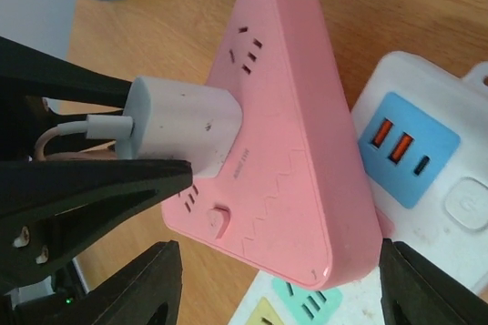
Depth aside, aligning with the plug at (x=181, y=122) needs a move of 3.9 cm to the left and 1.4 cm up.
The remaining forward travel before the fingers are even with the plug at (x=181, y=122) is 5.8 cm.
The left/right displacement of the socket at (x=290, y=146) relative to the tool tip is 0.3 cm to the right.
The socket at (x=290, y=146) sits 13.6 cm from the camera.
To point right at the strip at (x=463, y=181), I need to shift 6.2 cm to the right and 0.5 cm up.
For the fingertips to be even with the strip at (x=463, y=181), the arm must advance 3.1 cm.
